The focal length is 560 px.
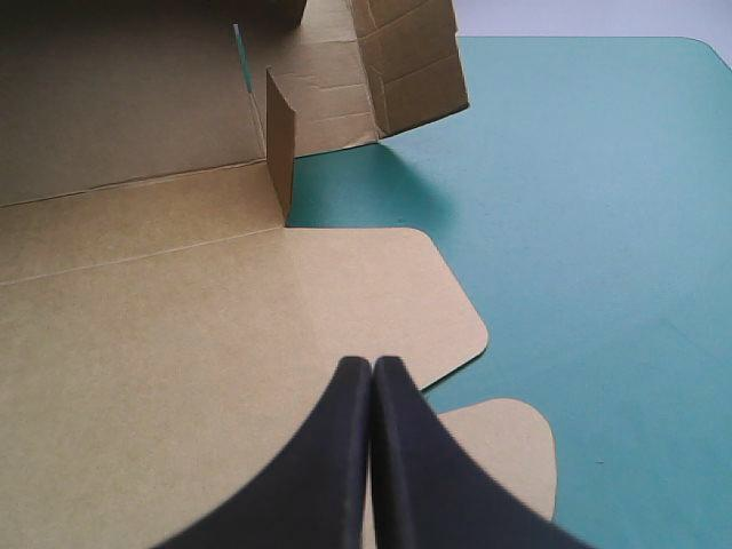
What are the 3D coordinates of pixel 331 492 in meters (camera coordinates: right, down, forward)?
(-0.004, 0.031, 0.071)

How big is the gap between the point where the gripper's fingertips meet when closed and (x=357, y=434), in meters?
0.04

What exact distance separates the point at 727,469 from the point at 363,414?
0.815 ft

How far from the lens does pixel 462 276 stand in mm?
367

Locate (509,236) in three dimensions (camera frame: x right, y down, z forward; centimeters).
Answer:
(10.2, -0.8, 39.8)

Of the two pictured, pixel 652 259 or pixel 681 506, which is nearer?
pixel 681 506

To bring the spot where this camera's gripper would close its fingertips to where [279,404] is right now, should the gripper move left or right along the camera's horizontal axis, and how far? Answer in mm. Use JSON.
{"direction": "left", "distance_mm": 43}

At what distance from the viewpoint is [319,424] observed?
8.9 centimetres

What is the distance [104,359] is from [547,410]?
22.8 centimetres

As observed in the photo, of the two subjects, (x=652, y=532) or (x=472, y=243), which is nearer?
(x=652, y=532)

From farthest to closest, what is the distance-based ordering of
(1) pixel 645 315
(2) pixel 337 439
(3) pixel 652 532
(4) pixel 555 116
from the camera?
1. (4) pixel 555 116
2. (1) pixel 645 315
3. (3) pixel 652 532
4. (2) pixel 337 439

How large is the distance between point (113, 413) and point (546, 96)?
18.60 inches

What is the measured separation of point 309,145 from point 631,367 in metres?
0.28

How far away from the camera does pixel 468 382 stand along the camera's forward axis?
12.00 inches

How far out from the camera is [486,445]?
10.68 inches

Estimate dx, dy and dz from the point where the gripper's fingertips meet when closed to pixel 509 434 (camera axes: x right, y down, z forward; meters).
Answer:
(0.069, 0.058, 0.154)

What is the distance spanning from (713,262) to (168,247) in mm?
349

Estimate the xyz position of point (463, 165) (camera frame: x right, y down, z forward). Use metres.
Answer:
(0.083, -0.069, 0.472)

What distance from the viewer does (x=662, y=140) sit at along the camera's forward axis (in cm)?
48.8

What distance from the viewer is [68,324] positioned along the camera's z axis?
0.31 meters

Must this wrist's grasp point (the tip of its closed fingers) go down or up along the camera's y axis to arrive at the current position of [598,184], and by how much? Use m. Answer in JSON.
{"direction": "up", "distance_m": 0.081}

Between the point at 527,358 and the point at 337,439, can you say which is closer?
the point at 337,439

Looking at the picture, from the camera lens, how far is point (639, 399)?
29.3 cm

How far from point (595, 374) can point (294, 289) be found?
174mm

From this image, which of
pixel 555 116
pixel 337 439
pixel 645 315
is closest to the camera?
pixel 337 439

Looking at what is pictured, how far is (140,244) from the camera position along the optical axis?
0.35 metres

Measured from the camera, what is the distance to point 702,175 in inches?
17.55
